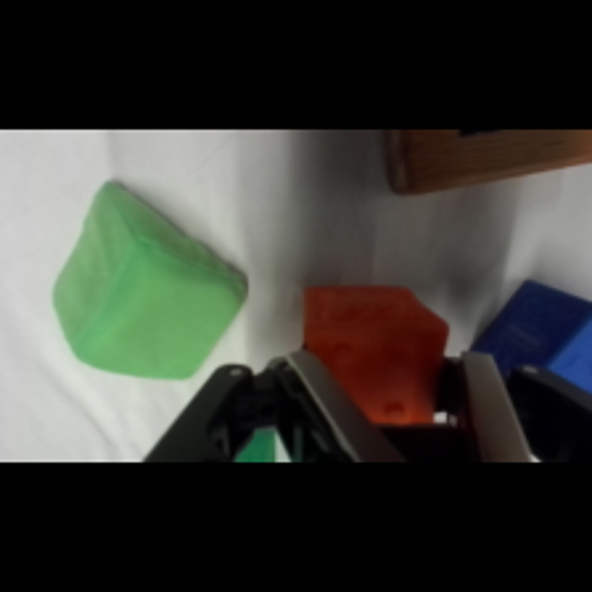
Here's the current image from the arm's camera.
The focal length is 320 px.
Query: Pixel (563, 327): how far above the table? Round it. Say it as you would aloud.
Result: Four centimetres
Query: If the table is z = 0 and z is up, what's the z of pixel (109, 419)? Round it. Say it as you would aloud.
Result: Zero centimetres
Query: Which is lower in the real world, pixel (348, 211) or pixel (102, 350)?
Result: Pixel (348, 211)
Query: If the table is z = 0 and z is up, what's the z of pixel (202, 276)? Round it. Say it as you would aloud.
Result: Three centimetres
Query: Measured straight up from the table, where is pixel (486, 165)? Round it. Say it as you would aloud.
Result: Four centimetres
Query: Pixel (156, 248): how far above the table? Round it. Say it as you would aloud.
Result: Four centimetres
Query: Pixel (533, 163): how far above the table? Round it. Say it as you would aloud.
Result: Four centimetres
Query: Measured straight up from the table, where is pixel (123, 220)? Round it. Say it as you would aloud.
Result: Three centimetres
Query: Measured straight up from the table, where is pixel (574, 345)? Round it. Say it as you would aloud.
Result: Five centimetres
